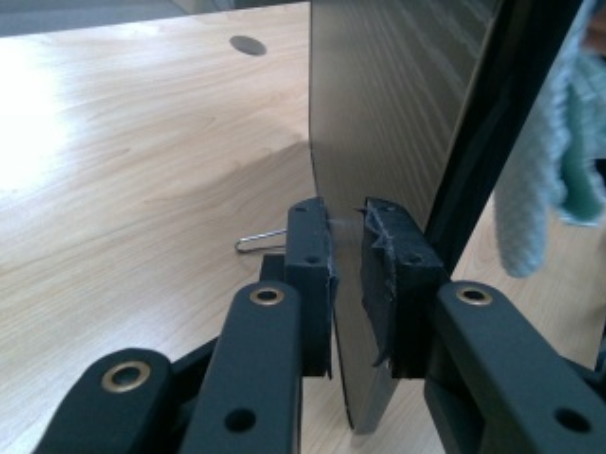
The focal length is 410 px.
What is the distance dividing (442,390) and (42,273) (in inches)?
10.34

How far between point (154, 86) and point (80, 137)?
0.109 meters

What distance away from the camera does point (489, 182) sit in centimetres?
7.5

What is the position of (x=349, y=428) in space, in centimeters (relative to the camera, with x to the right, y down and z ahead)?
(2.9, 12.6, 25.5)

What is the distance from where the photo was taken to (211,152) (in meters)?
0.380

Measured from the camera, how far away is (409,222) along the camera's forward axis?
0.094m

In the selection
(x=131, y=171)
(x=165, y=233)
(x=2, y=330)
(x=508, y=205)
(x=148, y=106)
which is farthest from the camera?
(x=148, y=106)

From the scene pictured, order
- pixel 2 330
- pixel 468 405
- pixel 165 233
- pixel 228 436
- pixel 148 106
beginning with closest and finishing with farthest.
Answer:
pixel 228 436 < pixel 468 405 < pixel 2 330 < pixel 165 233 < pixel 148 106

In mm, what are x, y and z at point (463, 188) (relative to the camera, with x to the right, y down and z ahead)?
(30, -7, 76)

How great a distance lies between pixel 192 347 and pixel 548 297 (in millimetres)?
341

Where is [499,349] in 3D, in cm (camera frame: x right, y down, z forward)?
(2.9, 1.8, 6.0)

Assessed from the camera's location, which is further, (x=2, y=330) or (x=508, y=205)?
(x=2, y=330)

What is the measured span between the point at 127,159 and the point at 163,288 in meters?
0.128

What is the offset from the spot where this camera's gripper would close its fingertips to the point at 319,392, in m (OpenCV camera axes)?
(0.001, 0.105, 0.153)

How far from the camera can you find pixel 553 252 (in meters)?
0.453

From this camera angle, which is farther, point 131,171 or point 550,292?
point 550,292

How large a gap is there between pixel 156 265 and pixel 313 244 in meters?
0.225

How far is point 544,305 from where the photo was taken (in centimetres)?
39.1

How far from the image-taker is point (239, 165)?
0.380 metres

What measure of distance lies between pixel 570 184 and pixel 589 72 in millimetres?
30

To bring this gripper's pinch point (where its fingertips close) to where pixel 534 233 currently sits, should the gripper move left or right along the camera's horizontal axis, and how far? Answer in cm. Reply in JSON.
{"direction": "right", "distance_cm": 5.3}

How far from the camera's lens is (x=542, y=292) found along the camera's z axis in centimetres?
40.3

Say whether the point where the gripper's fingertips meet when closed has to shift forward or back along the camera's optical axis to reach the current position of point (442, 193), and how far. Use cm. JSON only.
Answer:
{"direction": "back", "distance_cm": 3.2}

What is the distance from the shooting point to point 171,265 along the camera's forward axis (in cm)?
29.0

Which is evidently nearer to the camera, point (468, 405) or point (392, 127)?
point (468, 405)

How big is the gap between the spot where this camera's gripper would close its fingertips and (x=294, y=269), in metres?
0.033

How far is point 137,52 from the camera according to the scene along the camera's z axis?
44.8cm
